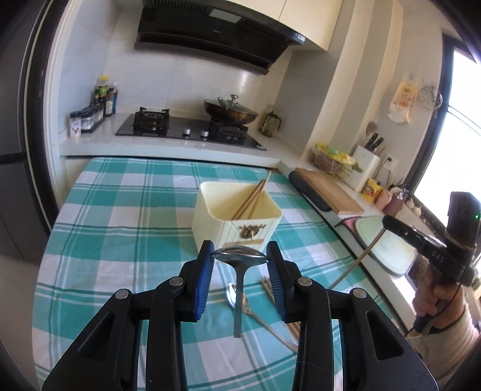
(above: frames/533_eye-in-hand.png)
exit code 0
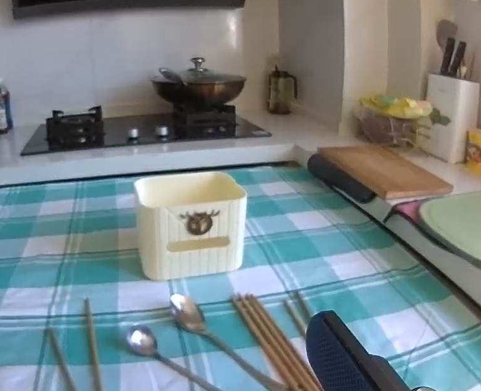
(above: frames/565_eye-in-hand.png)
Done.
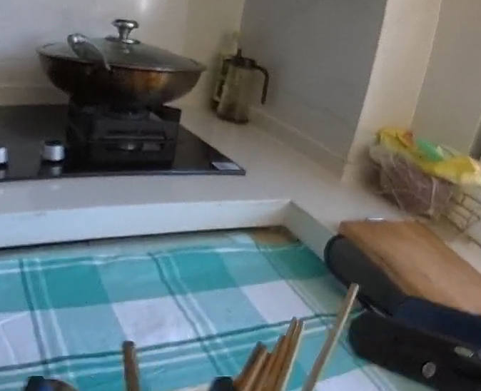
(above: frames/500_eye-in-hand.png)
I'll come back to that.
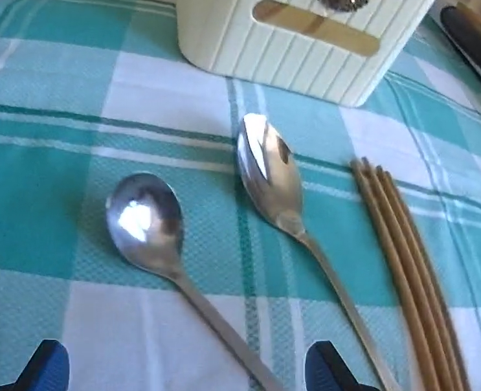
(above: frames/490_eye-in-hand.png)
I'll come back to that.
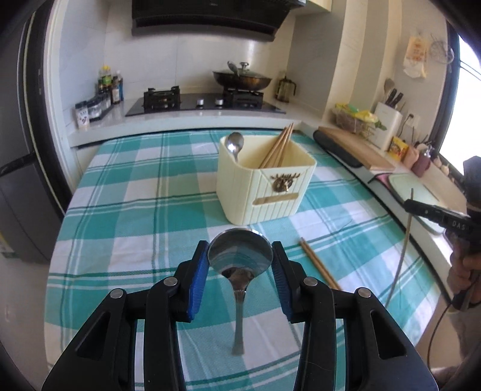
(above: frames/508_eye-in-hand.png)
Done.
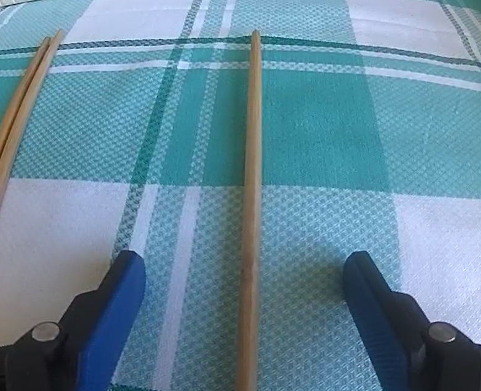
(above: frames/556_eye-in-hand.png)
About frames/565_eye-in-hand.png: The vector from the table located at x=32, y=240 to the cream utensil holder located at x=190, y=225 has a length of 0.33 m.
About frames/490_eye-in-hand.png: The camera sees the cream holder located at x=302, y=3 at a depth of 0.23 m.
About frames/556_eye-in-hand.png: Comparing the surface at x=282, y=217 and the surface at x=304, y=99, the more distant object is the surface at x=304, y=99.
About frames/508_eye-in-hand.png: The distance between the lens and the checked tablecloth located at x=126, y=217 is 0.32 m.
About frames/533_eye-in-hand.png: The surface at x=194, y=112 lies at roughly 1.13 m from the camera.
